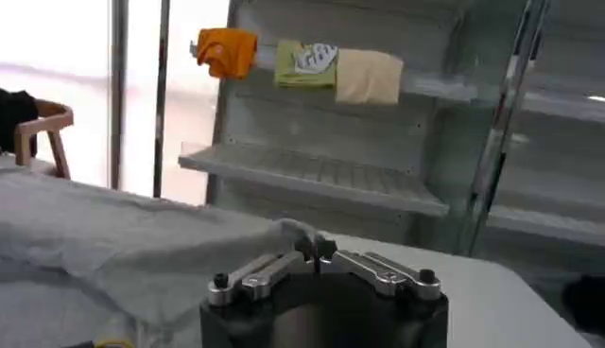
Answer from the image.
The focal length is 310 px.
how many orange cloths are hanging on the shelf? There is one orange cloth on the shelf.
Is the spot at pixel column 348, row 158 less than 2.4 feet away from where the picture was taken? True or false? False
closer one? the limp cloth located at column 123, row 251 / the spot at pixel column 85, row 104 limp cloth located at column 123, row 251
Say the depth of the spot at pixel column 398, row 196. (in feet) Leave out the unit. 3.3
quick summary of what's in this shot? A gripper over a white table holds or touches a large grey cloth, with grey shelving behind it that has folded cloths draped on a shelf edge, and part of a wooden chair at the left.
